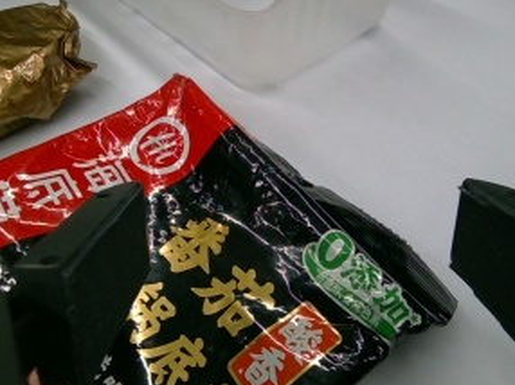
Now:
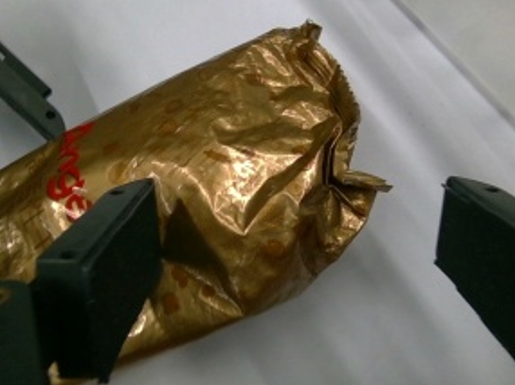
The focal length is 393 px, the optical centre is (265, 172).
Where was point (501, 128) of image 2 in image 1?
[173, 45]
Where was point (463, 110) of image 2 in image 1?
[154, 40]
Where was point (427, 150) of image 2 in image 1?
[133, 58]
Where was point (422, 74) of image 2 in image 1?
[134, 29]
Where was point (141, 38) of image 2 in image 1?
out of view
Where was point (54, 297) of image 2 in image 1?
on the gripper
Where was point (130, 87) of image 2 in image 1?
out of view
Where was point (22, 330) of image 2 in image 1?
on the gripper
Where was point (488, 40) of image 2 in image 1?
out of view
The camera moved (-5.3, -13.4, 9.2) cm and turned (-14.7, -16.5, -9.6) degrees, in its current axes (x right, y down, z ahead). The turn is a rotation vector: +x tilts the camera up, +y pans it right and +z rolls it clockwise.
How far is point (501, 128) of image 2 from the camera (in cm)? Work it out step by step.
Same point in image 1: (173, 45)
Lens distortion: small
With the camera's turn undone = (173, 45) rotated by (14.7, 16.5, 9.6) degrees = (318, -82)
Parallax in y = -82 - 128 = -210 px
Pixels from centre = -82 - 172 = -254 px
Depth = (focal length × move down - pixels from centre × move ahead) / parallax = (393 × (-13.4) - (-254) × 9.2) / (-210) = (-5266.2 - (-2336.8)) / (-210) = -2929.4 / (-210) = 13.9 cm
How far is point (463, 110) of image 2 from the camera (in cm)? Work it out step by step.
Same point in image 1: (154, 40)
Lens distortion: small
With the camera's turn undone = (154, 40) rotated by (14.7, 16.5, 9.6) degrees = (298, -88)
Parallax in y = -88 - 110 = -198 px
Pixels from centre = -88 - 172 = -260 px
Depth = (focal length × move down - pixels from centre × move ahead) / parallax = (393 × (-13.4) - (-260) × 9.2) / (-198) = (-5266.2 - (-2392)) / (-198) = -2874.2 / (-198) = 14.5 cm
